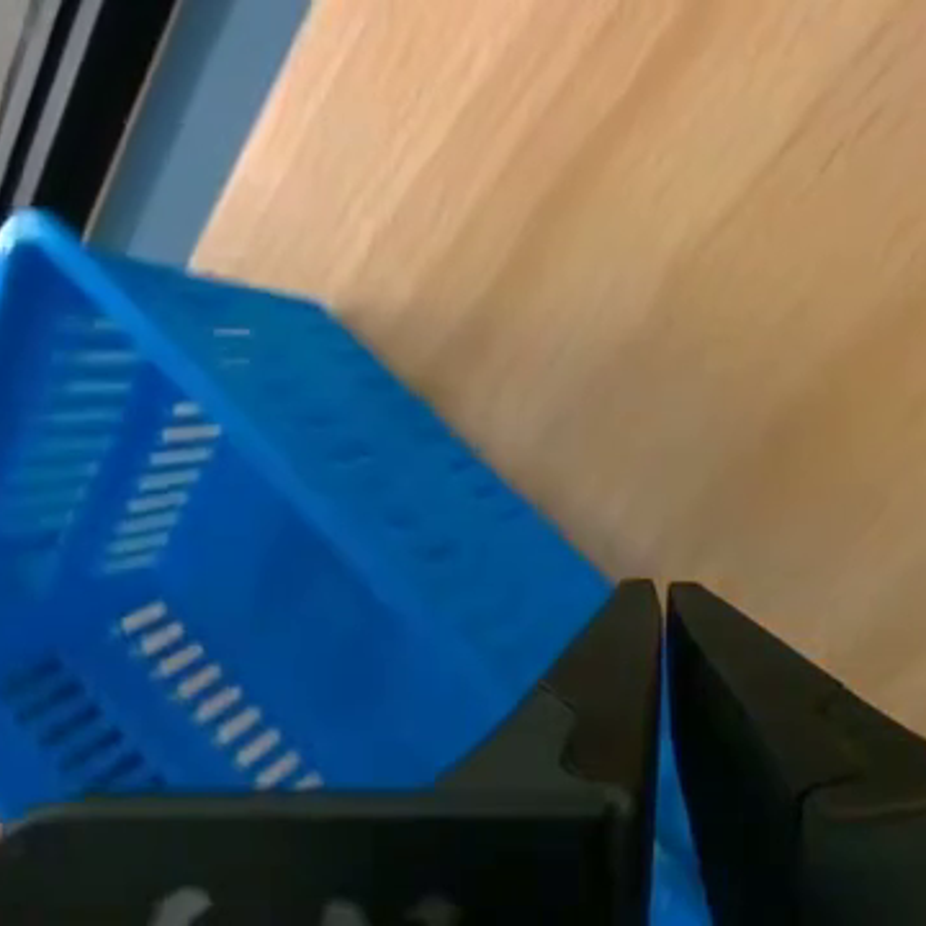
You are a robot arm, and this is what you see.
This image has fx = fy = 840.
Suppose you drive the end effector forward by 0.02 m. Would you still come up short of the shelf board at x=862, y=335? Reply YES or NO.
YES
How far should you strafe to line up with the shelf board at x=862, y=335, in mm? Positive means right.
34
